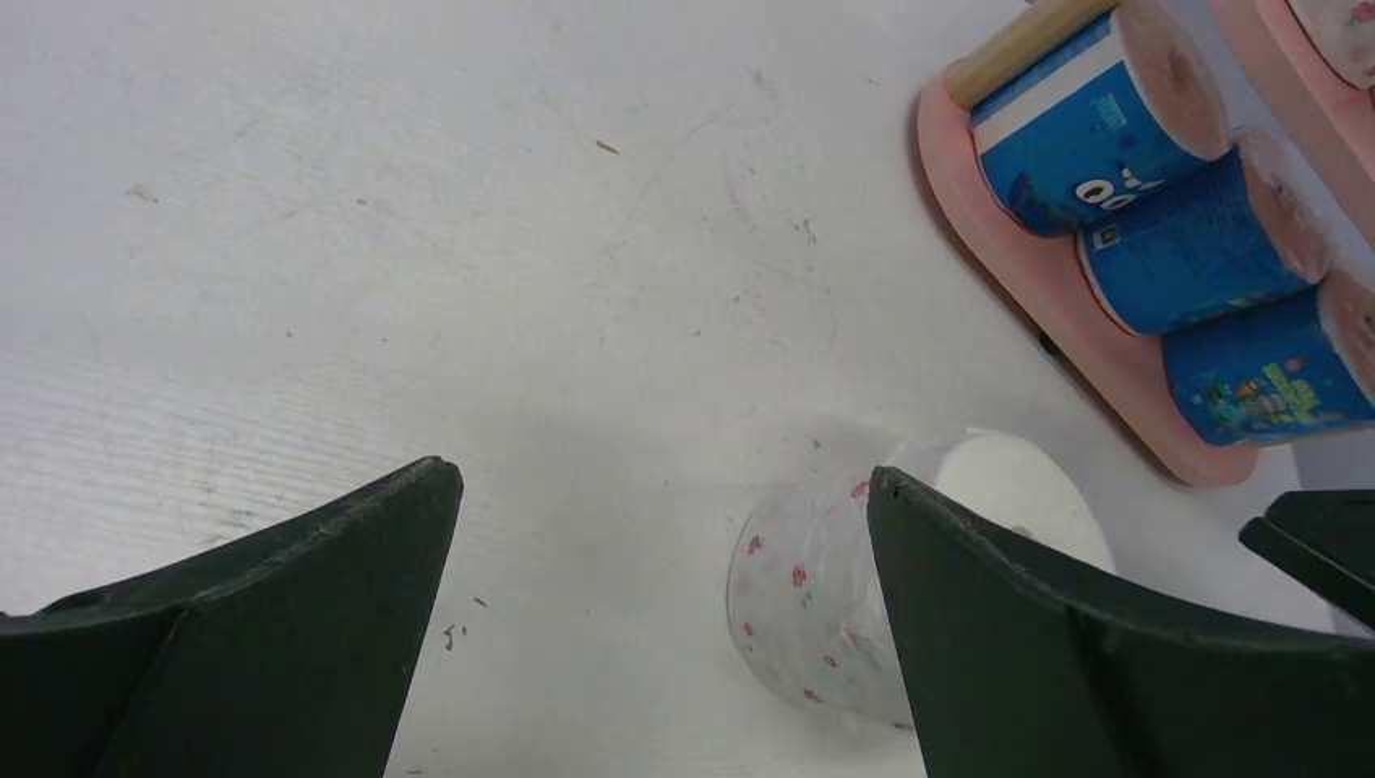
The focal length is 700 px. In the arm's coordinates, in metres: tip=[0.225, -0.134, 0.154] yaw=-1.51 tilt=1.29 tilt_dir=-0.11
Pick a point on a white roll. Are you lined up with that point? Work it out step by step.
White roll: at (805, 592)
Spot straight below the gripper: (477, 554)
Error right in the picture ≈ 0.110 m
Error up in the picture ≈ -0.013 m
Picture right, in the arm's axes = (cos(yaw), sin(yaw)) = (cos(-1.51), sin(-1.51)) = (0.061, -0.998)
Picture up, in the arm's axes = (-sin(yaw), cos(yaw)) = (0.998, 0.061)
Move = error right × picture right + error up × picture up = 0.110 × (0.061, -0.998) + (-0.013) × (0.998, 0.061) = (-0.006, -0.111) m
Goal = tip + move = (0.225, -0.134) + (-0.006, -0.111) = (0.219, -0.245) m
Length of the move = √((-0.006)² + (-0.111)²) = 0.111 m
Lined up (within 0.02 m)? 0.111 ≥ 0.02, so no
